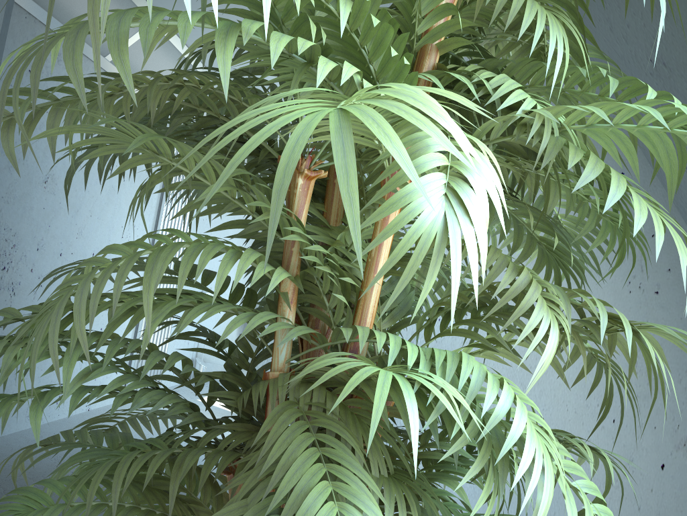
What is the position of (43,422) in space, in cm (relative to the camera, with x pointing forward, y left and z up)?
(193, 98, -53)

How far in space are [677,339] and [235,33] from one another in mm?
602

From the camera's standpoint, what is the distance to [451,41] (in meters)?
0.68

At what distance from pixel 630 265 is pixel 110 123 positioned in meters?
1.54

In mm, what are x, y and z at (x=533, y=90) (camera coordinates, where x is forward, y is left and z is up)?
(788, -252, 222)

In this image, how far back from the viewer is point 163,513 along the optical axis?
2.10 feet

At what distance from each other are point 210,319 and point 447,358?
4.63 ft

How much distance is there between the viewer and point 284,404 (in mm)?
624

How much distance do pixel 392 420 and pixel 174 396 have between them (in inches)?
13.5

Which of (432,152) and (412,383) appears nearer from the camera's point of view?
(432,152)

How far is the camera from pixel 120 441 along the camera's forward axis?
108 cm

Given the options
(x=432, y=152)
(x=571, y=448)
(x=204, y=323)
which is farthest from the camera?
(x=204, y=323)

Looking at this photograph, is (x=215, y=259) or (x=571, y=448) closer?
(x=571, y=448)

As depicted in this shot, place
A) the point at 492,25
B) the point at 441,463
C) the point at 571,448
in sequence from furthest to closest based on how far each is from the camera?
the point at 492,25, the point at 571,448, the point at 441,463

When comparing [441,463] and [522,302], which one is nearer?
[522,302]

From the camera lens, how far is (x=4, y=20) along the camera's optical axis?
2078 mm

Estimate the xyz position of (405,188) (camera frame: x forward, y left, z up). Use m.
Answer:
(0.42, -0.04, 0.05)

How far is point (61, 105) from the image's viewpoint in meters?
0.76

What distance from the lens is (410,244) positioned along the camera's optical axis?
0.41 meters

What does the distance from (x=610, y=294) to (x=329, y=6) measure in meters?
1.43

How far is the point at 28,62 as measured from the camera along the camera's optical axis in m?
0.42

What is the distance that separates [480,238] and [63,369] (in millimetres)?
463

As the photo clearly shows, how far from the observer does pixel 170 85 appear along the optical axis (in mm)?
618
